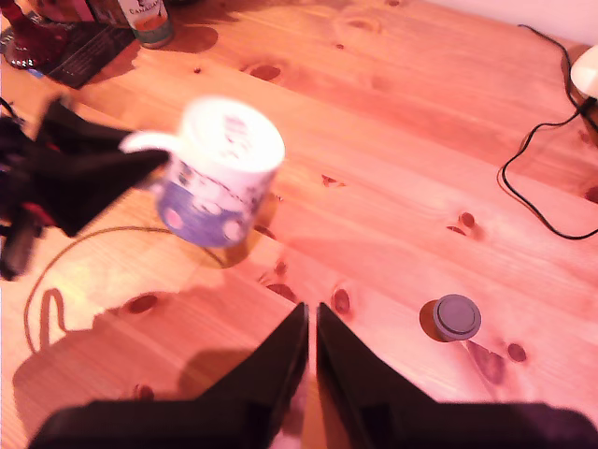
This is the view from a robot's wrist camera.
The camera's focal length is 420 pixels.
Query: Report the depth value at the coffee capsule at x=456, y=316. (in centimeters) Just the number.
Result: 33.6
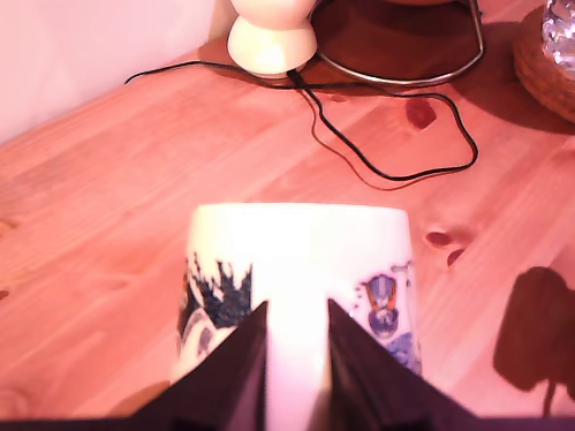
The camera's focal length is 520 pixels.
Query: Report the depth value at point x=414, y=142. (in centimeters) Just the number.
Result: 43.0
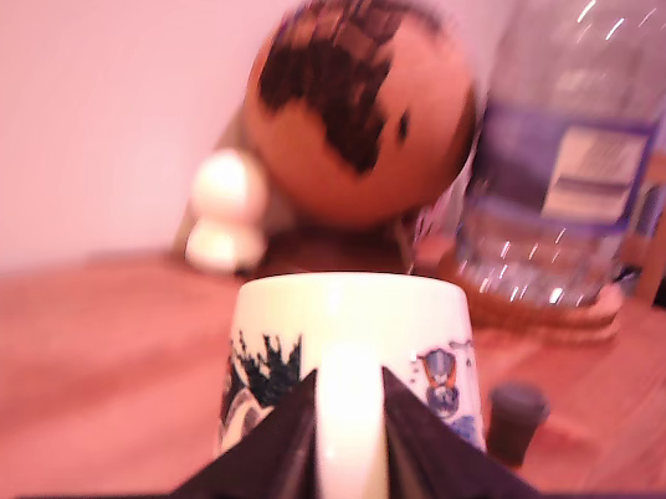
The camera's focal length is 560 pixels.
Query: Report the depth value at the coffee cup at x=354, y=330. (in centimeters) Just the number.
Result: 13.3
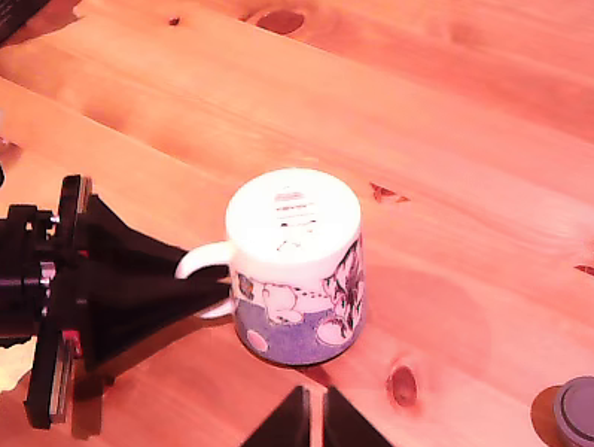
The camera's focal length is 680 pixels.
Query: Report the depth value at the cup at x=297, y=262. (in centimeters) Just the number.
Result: 32.1
